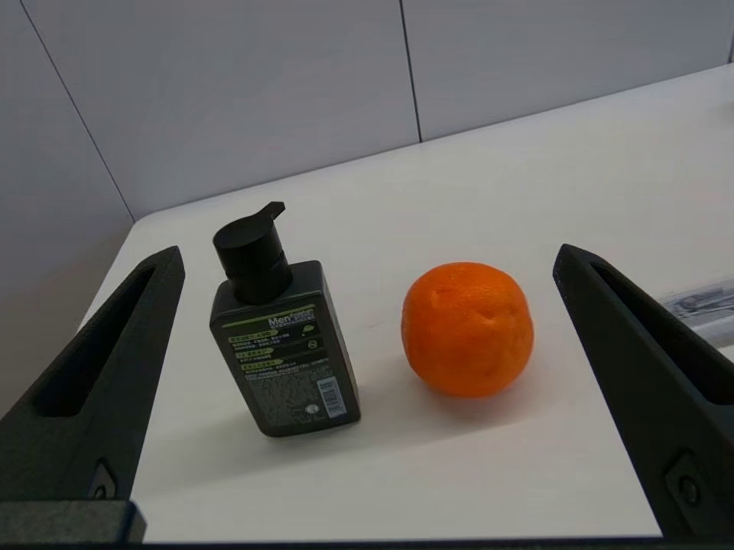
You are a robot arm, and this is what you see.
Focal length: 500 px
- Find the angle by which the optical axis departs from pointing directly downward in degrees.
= 55
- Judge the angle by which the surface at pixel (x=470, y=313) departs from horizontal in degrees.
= 37
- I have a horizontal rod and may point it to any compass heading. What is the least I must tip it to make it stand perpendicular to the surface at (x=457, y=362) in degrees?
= 15
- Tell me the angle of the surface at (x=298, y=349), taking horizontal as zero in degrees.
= 89
